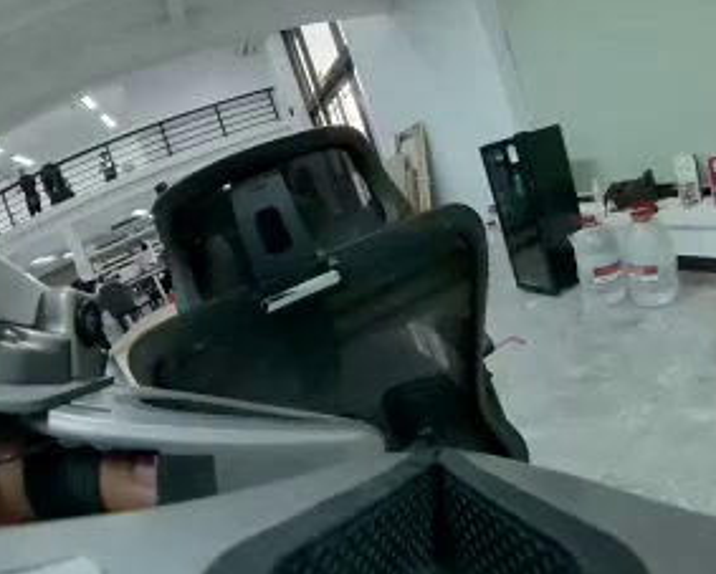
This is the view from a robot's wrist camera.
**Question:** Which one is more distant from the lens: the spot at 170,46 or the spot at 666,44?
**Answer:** spot at 170,46

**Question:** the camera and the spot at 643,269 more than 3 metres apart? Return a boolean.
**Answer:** False

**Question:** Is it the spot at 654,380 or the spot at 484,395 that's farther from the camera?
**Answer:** spot at 654,380

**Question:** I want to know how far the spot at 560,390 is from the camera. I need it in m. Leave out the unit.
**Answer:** 1.50

